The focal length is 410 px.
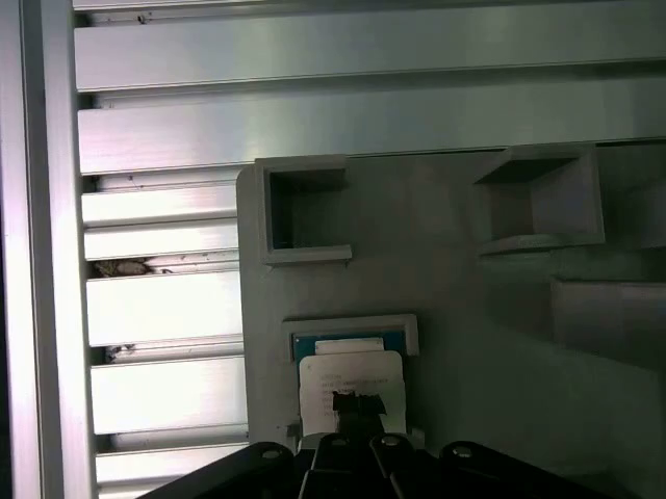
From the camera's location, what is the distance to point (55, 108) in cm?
19.1

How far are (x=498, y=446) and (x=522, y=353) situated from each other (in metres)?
0.043

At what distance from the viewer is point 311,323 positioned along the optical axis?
173 millimetres

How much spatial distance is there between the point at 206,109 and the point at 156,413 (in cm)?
14.2

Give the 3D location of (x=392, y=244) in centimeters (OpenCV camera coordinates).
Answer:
(2.7, -0.4, 18.6)

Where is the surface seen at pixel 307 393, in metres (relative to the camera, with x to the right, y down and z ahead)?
(-0.010, 0.057, 0.168)

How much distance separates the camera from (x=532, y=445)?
0.185m

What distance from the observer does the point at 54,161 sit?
190 mm

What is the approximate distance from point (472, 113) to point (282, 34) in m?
0.098

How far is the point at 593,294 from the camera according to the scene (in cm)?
16.2

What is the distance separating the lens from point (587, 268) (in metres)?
0.189

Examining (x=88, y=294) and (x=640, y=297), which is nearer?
(x=640, y=297)

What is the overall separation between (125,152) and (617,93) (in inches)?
9.37

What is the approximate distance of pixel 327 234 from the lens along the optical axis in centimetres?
18.6

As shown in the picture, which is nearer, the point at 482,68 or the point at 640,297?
the point at 640,297

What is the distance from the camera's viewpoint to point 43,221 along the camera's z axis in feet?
0.621

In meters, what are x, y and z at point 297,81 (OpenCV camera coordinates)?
(-0.017, -0.082, 0.195)

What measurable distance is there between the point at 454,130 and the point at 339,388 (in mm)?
129

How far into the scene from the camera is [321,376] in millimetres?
168

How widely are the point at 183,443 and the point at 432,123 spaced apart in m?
0.189
